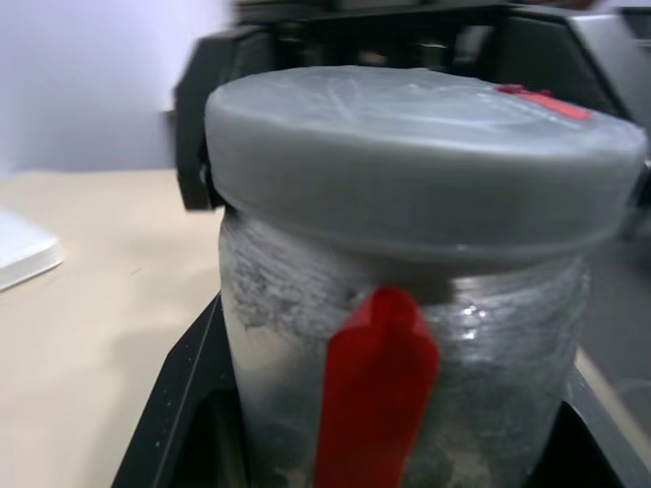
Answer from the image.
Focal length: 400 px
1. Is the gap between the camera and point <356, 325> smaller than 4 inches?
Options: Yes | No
Yes
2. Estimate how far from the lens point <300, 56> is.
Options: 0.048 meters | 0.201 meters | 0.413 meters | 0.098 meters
0.098 meters
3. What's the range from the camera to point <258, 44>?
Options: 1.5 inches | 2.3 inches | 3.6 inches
3.6 inches
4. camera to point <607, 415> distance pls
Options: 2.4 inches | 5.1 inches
2.4 inches
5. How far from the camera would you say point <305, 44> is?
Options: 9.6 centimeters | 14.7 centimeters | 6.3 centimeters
9.6 centimeters
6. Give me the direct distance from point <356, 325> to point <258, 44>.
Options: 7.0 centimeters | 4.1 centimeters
7.0 centimeters
